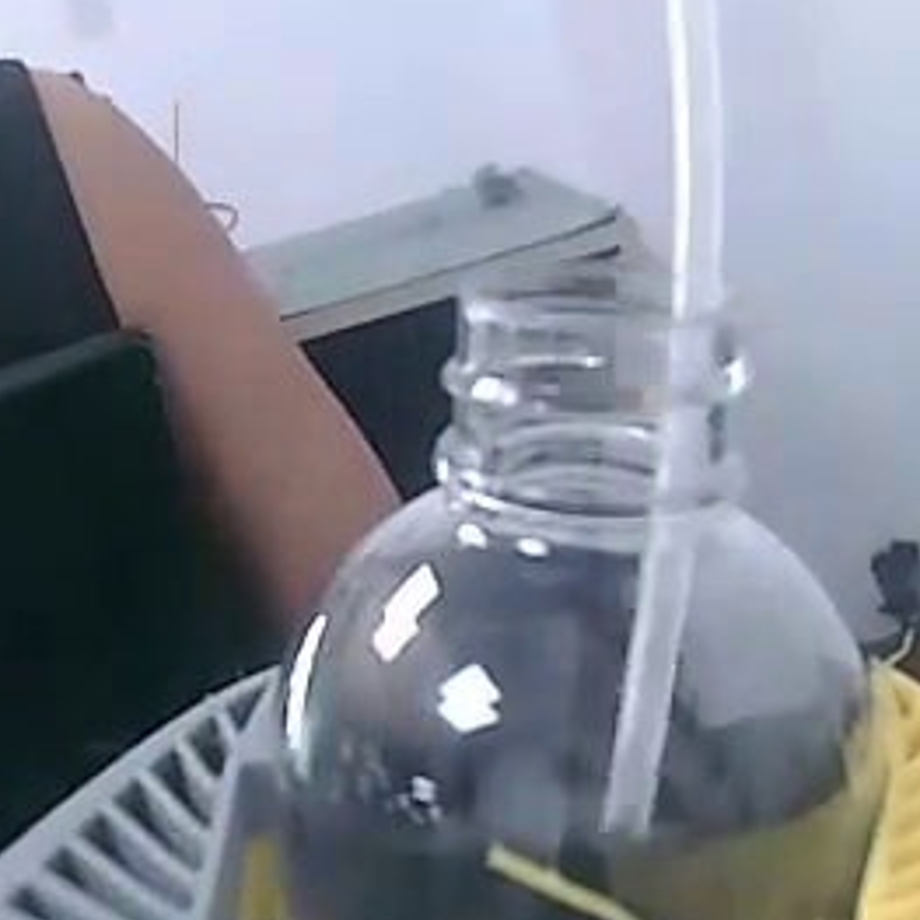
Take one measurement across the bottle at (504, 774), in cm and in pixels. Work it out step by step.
Real span ≈ 3.9 cm
Endpoints: (290, 770), (874, 781)
Span in pixels = sqrt((874 - 290)^2 + (781 - 770)^2) = 584 px
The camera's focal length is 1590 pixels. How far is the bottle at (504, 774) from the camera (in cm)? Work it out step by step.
Distance = focal length * real span / span in pixels = 1590 * 3.9 / 584 = 10.6 cm
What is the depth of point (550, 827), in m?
0.10
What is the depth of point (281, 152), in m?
1.74
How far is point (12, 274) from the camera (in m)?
0.56
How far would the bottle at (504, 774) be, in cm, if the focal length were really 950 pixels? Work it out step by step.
Distance = focal length * real span / span in pixels = 950 * 3.9 / 584 = 6.3 cm
